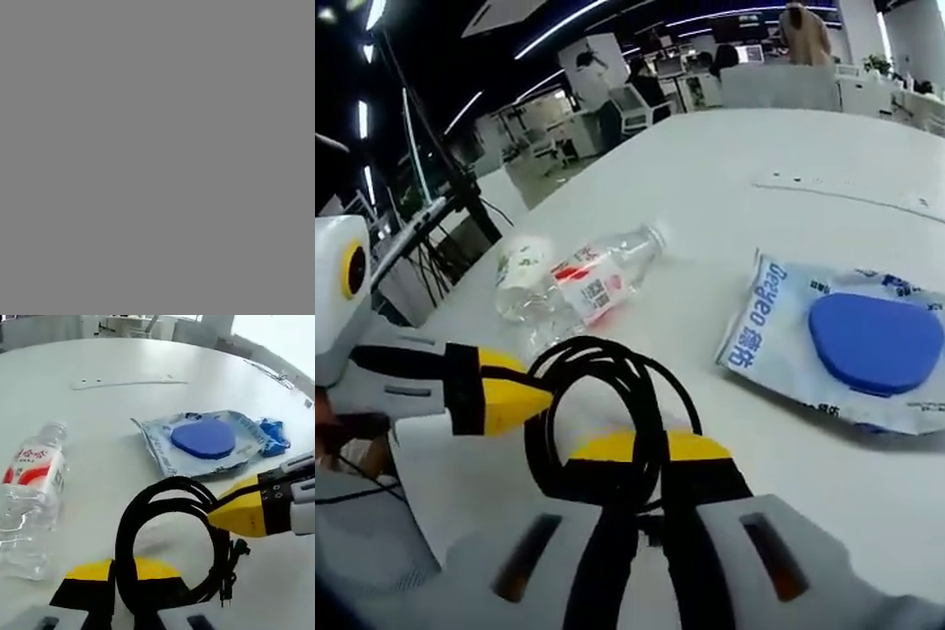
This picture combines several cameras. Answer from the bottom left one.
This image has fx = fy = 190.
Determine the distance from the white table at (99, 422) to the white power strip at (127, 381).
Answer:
18.0 centimeters
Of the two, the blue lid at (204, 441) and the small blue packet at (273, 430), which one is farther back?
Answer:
the small blue packet
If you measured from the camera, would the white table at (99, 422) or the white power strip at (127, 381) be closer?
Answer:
the white table
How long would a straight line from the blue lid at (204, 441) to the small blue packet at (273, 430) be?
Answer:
22.2 centimeters
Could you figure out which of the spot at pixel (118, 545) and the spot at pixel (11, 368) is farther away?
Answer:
the spot at pixel (11, 368)
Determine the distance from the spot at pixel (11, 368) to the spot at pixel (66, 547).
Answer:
59.5 centimeters
